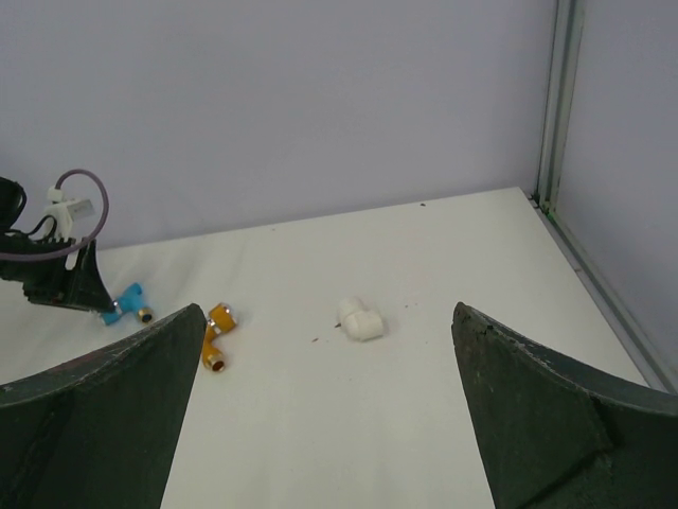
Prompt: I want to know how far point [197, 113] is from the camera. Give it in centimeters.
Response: 69.1cm

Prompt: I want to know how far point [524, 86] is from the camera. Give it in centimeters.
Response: 65.6cm

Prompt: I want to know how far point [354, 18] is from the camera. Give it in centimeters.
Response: 60.3cm

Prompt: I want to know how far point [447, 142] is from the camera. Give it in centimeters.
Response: 71.5cm

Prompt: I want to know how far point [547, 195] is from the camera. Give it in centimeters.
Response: 74.4cm

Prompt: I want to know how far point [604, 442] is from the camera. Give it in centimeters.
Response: 6.6cm

